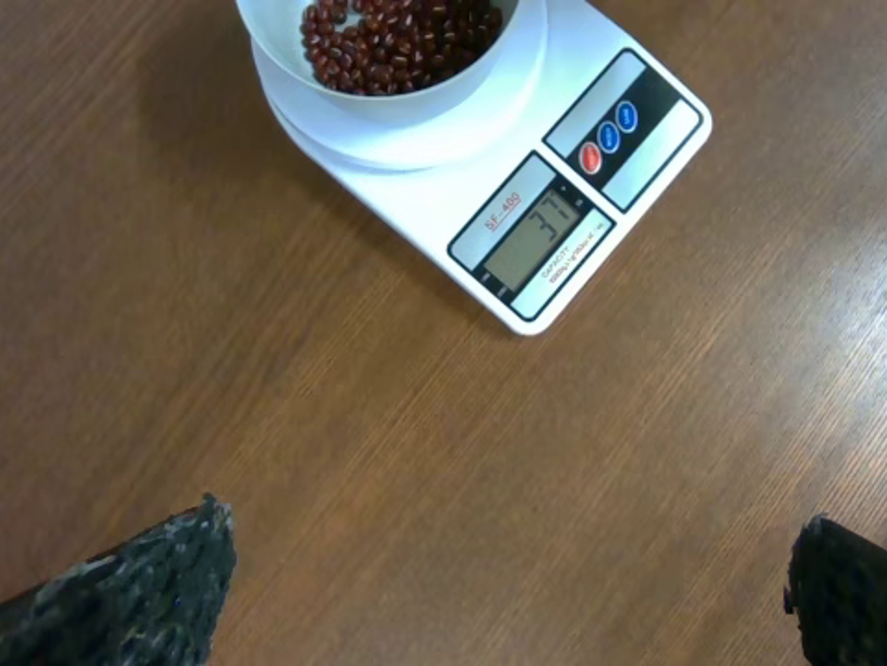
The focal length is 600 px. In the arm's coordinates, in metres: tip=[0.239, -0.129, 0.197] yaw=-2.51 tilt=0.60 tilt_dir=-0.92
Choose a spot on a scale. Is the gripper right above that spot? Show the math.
Scale: pixel (514, 184)
Spot straight below the gripper: (524, 460)
Offset right in the image ≈ -0.006 m
Offset up in the image ≈ 0.134 m
Image right, in the arm's axes = (cos(yaw), sin(yaw)) = (cos(-2.51), sin(-2.51)) = (-0.807, -0.590)
Image up, in the arm's axes = (-sin(yaw), cos(yaw)) = (0.590, -0.807)
Move = offset right × image right + offset up × image up = -0.006 × (-0.807, -0.590) + 0.134 × (0.590, -0.807) = (0.084, -0.105) m
Goal = tip + move = (0.239, -0.129) + (0.084, -0.105) = (0.323, -0.234) m
Length of the move = √(0.084² + (-0.105)²) = 0.134 m
Lined up (within 0.02 m)? 0.134 ≥ 0.02, so no
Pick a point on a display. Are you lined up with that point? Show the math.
Display: pixel (551, 219)
Spot straight below the gripper: (524, 460)
Offset right in the image ≈ 0.012 m
Offset up in the image ≈ 0.119 m
Image right, in the arm's axes = (cos(yaw), sin(yaw)) = (cos(-2.51), sin(-2.51)) = (-0.807, -0.590)
Image up, in the arm's axes = (-sin(yaw), cos(yaw)) = (0.590, -0.807)
Move = offset right × image right + offset up × image up = 0.012 × (-0.807, -0.590) + 0.119 × (0.590, -0.807) = (0.061, -0.103) m
Goal = tip + move = (0.239, -0.129) + (0.061, -0.103) = (0.300, -0.232) m
Length of the move = √(0.061² + (-0.103)²) = 0.120 m
Lined up (within 0.02 m)? 0.120 ≥ 0.02, so no
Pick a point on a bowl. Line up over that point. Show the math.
Bowl: pixel (429, 100)
Spot straight below the gripper: (524, 460)
Offset right in the image ≈ -0.040 m
Offset up in the image ≈ 0.151 m
Image right, in the arm's axes = (cos(yaw), sin(yaw)) = (cos(-2.51), sin(-2.51)) = (-0.807, -0.590)
Image up, in the arm's axes = (-sin(yaw), cos(yaw)) = (0.590, -0.807)
Move = offset right × image right + offset up × image up = -0.040 × (-0.807, -0.590) + 0.151 × (0.590, -0.807) = (0.121, -0.098) m
Goal = tip + move = (0.239, -0.129) + (0.121, -0.098) = (0.360, -0.227) m
Length of the move = √(0.121² + (-0.098)²) = 0.156 m
Lined up to begin with (within 0.02 m)? 0.156 ≥ 0.02, so no
